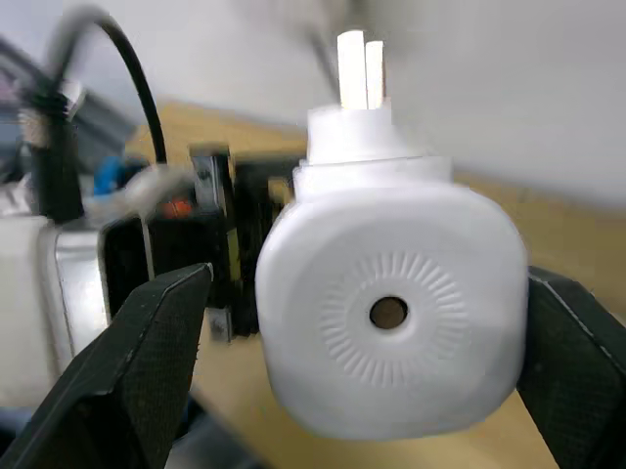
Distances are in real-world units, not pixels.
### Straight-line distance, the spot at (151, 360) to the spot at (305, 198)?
My estimate is 4.1 cm.

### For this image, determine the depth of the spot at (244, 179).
Its depth is about 14.9 cm.

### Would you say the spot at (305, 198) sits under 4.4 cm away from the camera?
No

